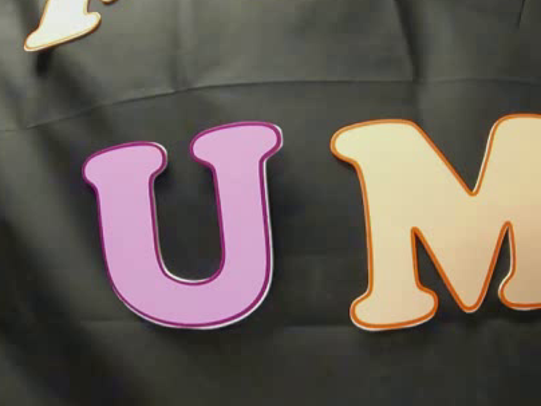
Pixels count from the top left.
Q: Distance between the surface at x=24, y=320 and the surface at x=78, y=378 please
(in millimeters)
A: Straight line: 150 mm.
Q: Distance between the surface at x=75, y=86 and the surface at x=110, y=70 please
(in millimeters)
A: Straight line: 72 mm.
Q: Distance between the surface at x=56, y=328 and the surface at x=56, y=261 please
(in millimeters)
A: Straight line: 127 mm.
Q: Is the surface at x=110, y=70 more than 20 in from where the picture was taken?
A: yes
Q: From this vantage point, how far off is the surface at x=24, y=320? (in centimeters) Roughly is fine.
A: 62 cm from the camera.
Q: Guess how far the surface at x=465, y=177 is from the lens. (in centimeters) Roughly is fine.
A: 51 cm.
